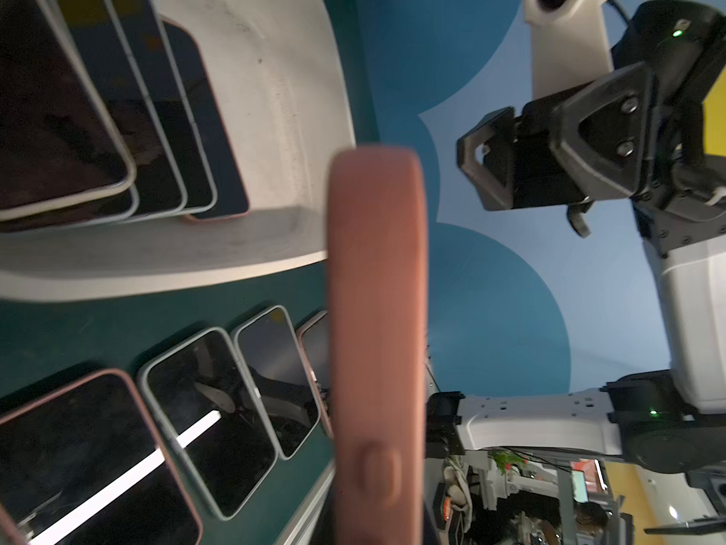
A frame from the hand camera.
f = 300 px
Where along the depth axis is the spot at (682, 375), counting from the camera? Measure in centimeters.
Estimated at 28.4 centimetres.
Where along the depth axis is the spot at (159, 459), counting from the camera? Measure in centimeters.
Estimated at 22.3 centimetres.
Where along the depth axis is the spot at (690, 393), counting from the camera? Measure in centimeters.
Estimated at 28.5 centimetres.
Where along the depth axis is the spot at (590, 381), counting from the camera? Measure in centimeters.
Estimated at 65.3 centimetres.
Where along the depth axis is the spot at (178, 335), counting from the camera? Measure in centimeters.
Estimated at 25.4 centimetres.
Where along the depth axis is the spot at (684, 108), counting from the camera? Measure in centimeters.
Estimated at 22.1 centimetres.
In the actual world, the spot at (406, 393) is how far from the spot at (690, 393)? Measure in centimeters.
They're about 41.6 centimetres apart.
Please report the distance between the lens and the spot at (406, 393). Measure in centimeters.
Approximately 5.0 centimetres.
